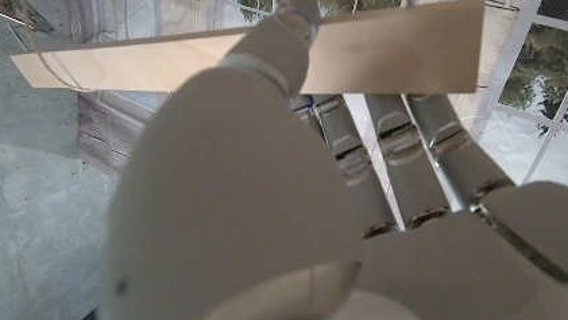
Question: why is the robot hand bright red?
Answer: It isn't red, the hand is grey.

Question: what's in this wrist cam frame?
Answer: A grey robot hand with jointed fingers is at a long flat light-coloured board, with a window and snowy trees in the background.

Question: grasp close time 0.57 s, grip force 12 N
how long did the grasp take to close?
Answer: 0.57 s

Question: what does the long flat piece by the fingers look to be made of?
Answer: Pale wood

Question: Checking: how far is the surface at column 89, row 226 from my camera right now? [meters] Roughly is fine.
Answer: 1.23

Question: Say the depth of the bar located at column 192, row 60. [meters] Roughly is fine.
Answer: 0.18

